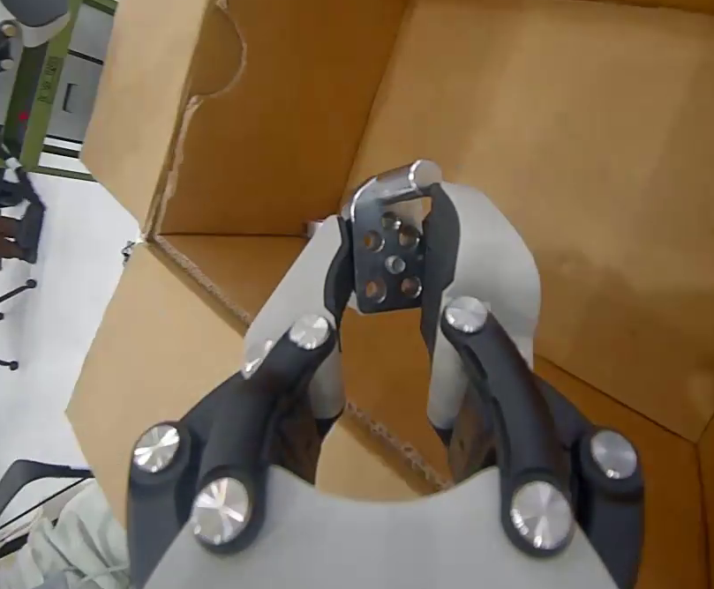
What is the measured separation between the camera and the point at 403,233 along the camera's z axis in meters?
0.123

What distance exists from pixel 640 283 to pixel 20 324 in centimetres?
314.3

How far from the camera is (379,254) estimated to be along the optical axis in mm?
123

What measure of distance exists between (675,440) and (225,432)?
0.246 meters

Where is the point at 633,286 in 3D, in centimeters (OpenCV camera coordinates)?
(15.7, -0.2, 22.7)

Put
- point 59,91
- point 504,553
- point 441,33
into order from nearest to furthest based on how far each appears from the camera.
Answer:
point 504,553
point 441,33
point 59,91

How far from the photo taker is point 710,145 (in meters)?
0.193

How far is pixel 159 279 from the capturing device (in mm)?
237

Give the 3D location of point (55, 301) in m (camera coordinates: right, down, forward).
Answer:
(-1.560, 0.038, 2.265)

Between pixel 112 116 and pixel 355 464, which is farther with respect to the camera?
pixel 112 116

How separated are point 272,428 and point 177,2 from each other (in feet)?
0.856

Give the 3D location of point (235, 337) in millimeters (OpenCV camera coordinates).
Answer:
(-57, 19, 201)

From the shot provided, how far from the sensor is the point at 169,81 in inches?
9.25

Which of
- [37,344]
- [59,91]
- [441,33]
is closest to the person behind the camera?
[441,33]

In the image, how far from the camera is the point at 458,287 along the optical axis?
3.74 inches

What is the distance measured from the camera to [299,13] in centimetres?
24.1

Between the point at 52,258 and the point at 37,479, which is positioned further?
the point at 52,258

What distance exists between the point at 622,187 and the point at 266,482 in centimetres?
24.4

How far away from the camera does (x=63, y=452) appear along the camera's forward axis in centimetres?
222.3

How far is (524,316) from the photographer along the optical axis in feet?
0.311

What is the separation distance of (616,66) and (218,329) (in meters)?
0.264

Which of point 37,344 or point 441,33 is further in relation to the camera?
point 37,344

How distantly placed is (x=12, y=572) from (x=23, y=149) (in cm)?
122.1
